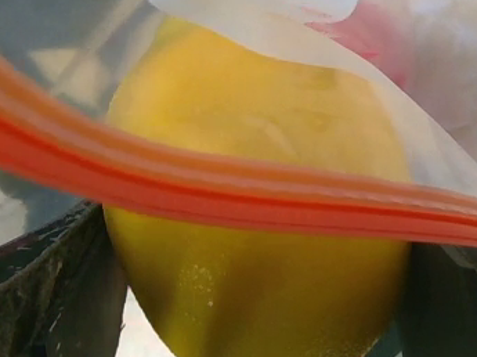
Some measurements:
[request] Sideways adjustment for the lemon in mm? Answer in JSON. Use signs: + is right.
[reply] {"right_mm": 2}
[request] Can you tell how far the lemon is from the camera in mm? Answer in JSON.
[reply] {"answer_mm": 95}
